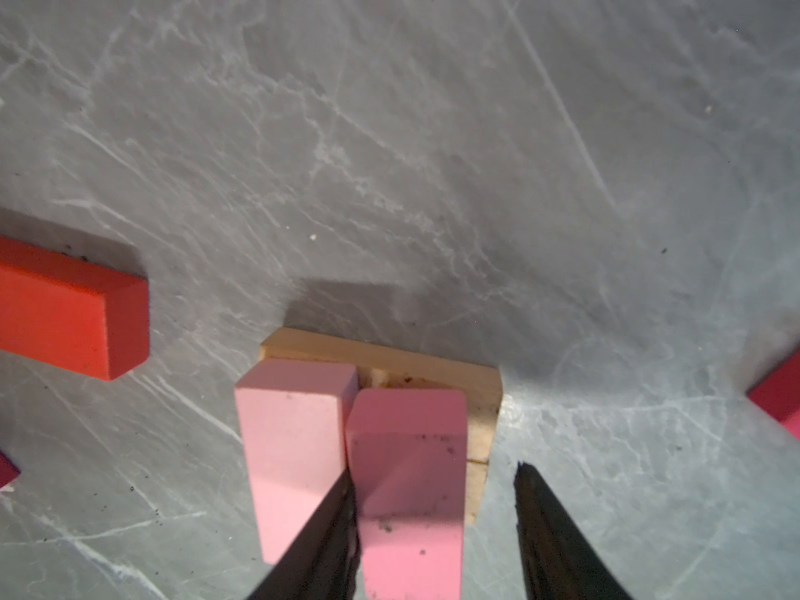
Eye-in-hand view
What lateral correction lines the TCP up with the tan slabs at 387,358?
0.6 in left.
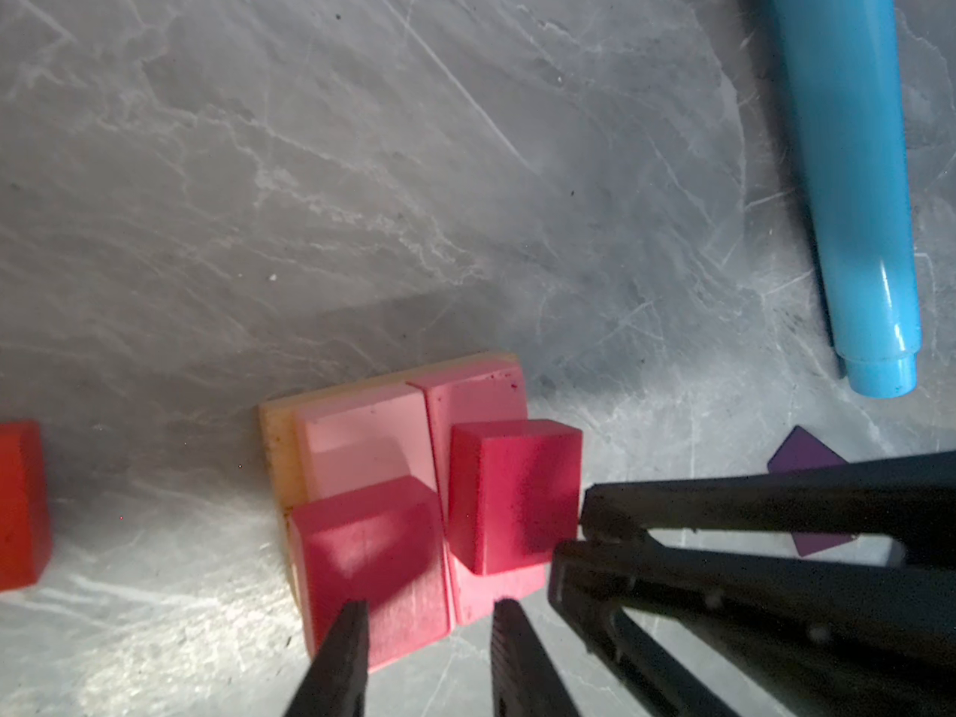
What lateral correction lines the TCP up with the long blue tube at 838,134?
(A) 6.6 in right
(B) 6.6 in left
A
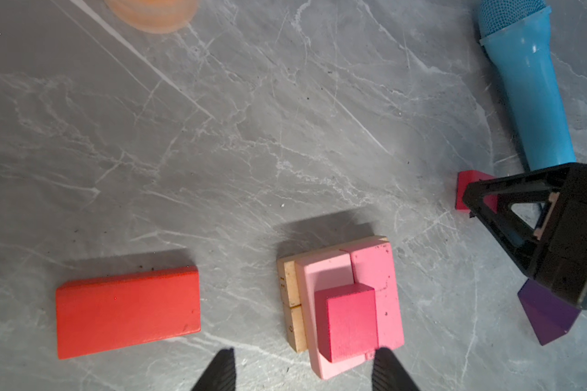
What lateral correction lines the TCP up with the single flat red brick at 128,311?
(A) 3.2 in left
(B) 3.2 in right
A
